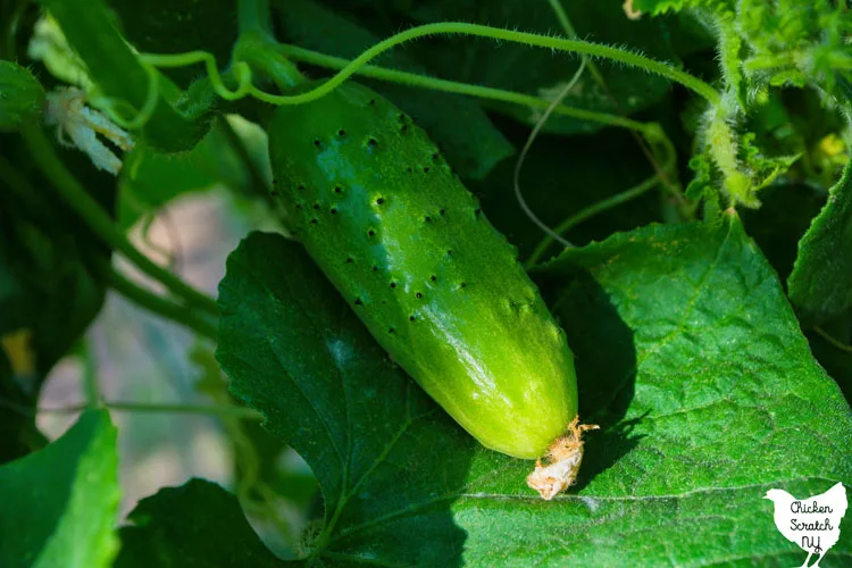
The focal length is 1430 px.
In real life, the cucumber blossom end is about 2 cm long.
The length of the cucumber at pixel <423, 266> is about 10 cm.
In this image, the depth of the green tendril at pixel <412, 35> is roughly 34 cm.
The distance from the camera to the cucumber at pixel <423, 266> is 34 cm.
